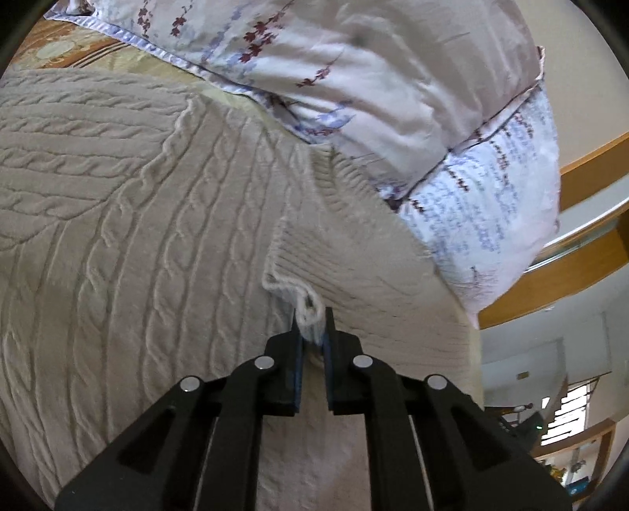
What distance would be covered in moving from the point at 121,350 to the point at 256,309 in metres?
0.069

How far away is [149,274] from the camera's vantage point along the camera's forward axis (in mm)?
82

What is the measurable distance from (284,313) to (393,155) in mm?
177

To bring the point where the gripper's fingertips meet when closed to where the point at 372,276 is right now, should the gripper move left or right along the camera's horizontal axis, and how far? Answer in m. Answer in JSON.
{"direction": "right", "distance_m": 0.052}

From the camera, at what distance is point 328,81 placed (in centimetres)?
15.0

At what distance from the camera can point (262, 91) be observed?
0.546 ft

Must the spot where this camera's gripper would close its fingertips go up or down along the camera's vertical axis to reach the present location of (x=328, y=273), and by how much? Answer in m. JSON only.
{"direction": "up", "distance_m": 0.024}

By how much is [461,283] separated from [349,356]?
0.360 m

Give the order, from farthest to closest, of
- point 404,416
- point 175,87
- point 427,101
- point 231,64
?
point 427,101
point 231,64
point 175,87
point 404,416

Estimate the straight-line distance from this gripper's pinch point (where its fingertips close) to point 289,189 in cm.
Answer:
9.1

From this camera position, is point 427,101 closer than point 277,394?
No

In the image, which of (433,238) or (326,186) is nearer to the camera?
(326,186)

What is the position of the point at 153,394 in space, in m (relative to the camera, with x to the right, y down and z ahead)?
(-0.061, 0.052, 0.066)

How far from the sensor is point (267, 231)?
13.8 cm

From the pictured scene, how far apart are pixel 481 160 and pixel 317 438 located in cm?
34.2

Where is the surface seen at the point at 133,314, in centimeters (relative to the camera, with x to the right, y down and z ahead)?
(-6.9, 2.2, 7.2)

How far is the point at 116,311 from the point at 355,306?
0.154 meters

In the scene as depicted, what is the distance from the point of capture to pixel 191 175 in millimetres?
109

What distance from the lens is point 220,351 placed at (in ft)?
0.312

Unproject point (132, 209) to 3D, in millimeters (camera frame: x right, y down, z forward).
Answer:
(-79, -21, 83)

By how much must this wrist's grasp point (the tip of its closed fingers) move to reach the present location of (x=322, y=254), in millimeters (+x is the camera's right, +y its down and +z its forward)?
(6, -38, 38)

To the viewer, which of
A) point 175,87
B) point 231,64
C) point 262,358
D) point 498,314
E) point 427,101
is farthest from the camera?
point 498,314

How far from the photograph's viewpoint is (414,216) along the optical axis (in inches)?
10.79

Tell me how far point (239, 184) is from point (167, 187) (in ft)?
0.145

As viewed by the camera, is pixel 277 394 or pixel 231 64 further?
pixel 231 64

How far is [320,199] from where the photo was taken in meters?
0.188

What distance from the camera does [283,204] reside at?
155 mm
